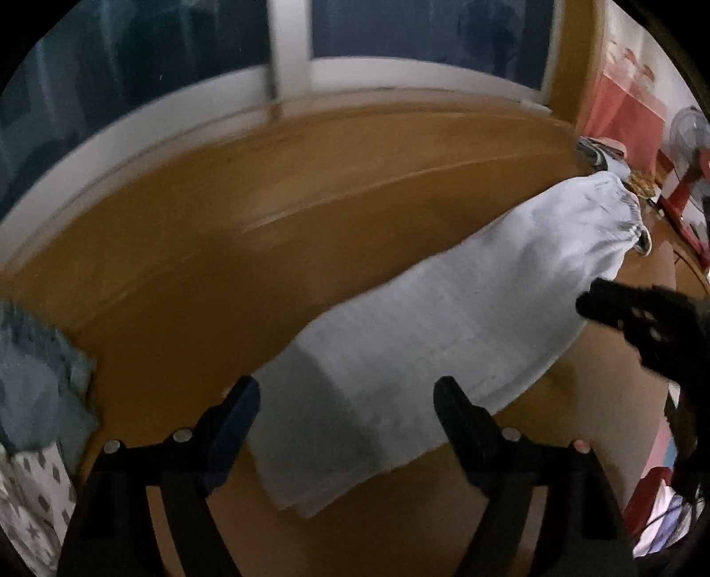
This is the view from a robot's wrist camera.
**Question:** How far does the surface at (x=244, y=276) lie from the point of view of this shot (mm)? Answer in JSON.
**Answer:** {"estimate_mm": 187}

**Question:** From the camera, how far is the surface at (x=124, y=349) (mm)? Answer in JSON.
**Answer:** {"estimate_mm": 150}

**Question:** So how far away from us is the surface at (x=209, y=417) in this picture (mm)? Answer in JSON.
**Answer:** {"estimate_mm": 81}

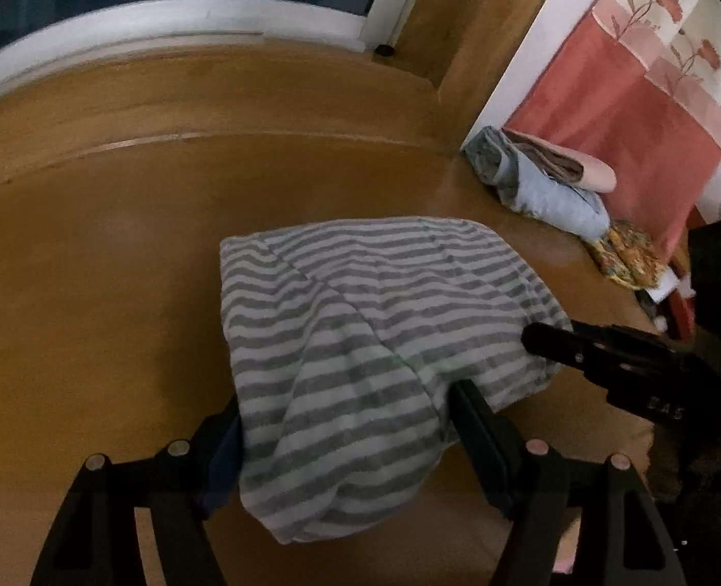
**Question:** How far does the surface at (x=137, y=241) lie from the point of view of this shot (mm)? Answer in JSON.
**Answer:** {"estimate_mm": 162}

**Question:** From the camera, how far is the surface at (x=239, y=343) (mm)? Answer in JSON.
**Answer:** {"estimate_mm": 115}

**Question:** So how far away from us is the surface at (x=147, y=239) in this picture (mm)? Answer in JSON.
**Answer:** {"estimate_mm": 165}

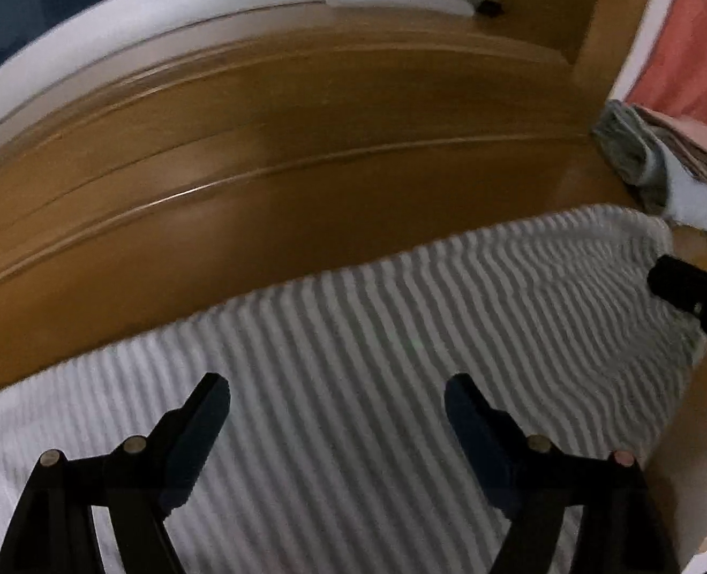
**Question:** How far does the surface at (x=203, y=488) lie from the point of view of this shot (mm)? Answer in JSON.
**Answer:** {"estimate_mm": 121}

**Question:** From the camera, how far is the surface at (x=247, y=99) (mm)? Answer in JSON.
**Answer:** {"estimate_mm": 159}

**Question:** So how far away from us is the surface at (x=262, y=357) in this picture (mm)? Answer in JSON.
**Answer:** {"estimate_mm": 156}

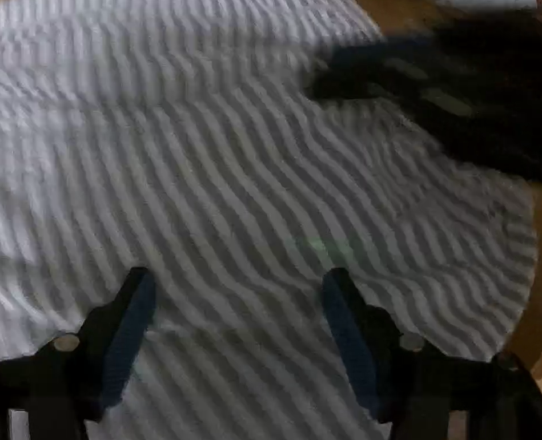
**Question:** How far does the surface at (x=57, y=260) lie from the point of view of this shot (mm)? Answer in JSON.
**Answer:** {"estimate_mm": 120}

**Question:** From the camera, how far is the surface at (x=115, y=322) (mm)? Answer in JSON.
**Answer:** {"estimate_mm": 88}

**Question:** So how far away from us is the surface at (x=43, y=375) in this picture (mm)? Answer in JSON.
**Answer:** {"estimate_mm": 62}

